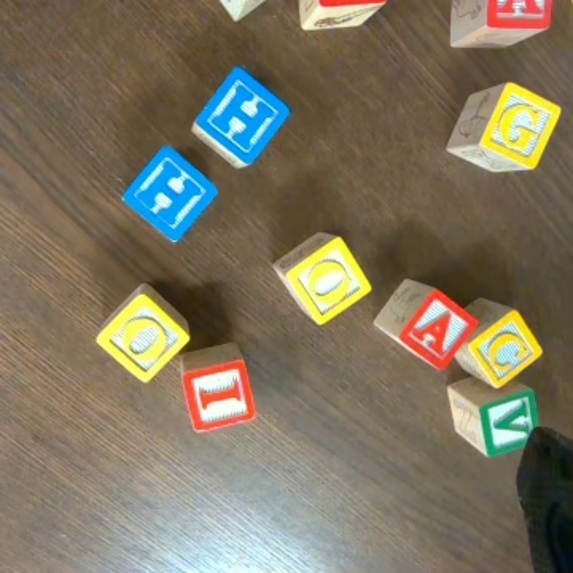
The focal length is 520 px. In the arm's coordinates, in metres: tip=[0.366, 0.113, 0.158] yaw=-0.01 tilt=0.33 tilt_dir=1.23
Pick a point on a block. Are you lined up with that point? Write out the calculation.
Block: at (145, 333)
Spot straight below the gripper: (192, 307)
Error right in the picture ≈ -0.022 m
Error up in the picture ≈ -0.006 m
Picture right, in the arm's axes = (cos(yaw), sin(yaw)) = (cos(-0.01), sin(-0.01)) = (1.000, -0.010)
Picture up, in the arm's axes = (-sin(yaw), cos(yaw)) = (0.010, 1.000)
Move = error right × picture right + error up × picture up = -0.022 × (1.000, -0.010) + (-0.006) × (0.010, 1.000) = (-0.022, -0.006) m
New position = tip + move = (0.366, 0.113) + (-0.022, -0.006) = (0.344, 0.107) m
Length of the move = √((-0.022)² + (-0.006)²) = 0.023 m
Lined up (within 0.02 m)? 0.023 ≥ 0.02, so no
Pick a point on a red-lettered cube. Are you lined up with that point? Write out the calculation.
Red-lettered cube: at (217, 379)
Spot straight below the gripper: (192, 307)
Error right in the picture ≈ 0.010 m
Error up in the picture ≈ -0.028 m
Picture right, in the arm's axes = (cos(yaw), sin(yaw)) = (cos(-0.01), sin(-0.01)) = (1.000, -0.010)
Picture up, in the arm's axes = (-sin(yaw), cos(yaw)) = (0.010, 1.000)
Move = error right × picture right + error up × picture up = 0.010 × (1.000, -0.010) + (-0.028) × (0.010, 1.000) = (0.010, -0.028) m
New position = tip + move = (0.366, 0.113) + (0.010, -0.028) = (0.376, 0.085) m
Length of the move = √(0.010² + (-0.028)²) = 0.030 m
Lined up (within 0.02 m)? 0.030 ≥ 0.02, so no
